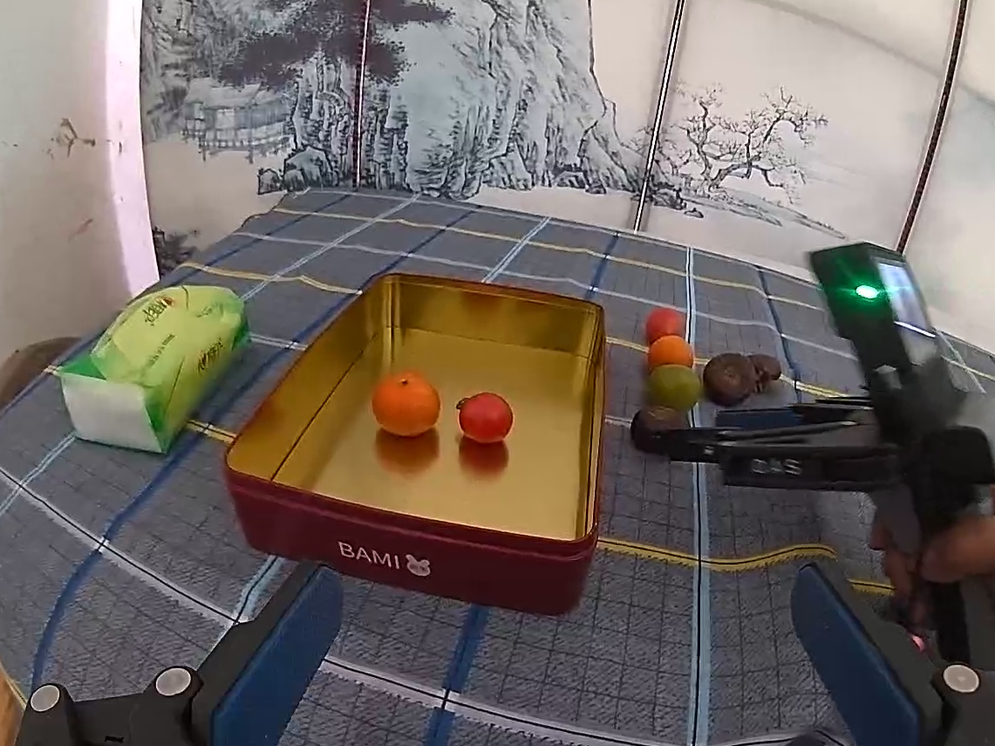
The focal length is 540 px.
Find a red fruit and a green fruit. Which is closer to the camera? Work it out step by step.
Red fruit: at (486, 417), depth ~ 30.6 cm
Green fruit: at (675, 386), depth ~ 36.4 cm
Compare the depths: 30.6 < 36.4
Closer to the camera: red fruit
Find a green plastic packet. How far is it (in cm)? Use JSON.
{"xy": [146, 373], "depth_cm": 24.7}
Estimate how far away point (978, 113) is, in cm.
65.5
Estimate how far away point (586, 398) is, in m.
0.37
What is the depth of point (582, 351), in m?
0.42
